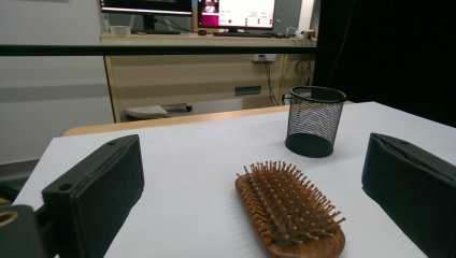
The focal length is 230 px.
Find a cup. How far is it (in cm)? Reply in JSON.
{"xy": [315, 101], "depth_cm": 34.3}
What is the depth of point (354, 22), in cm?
130.3
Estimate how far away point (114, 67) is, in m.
1.30
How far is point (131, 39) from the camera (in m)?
1.24
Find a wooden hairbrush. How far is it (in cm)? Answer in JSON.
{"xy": [288, 208], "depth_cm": 22.7}
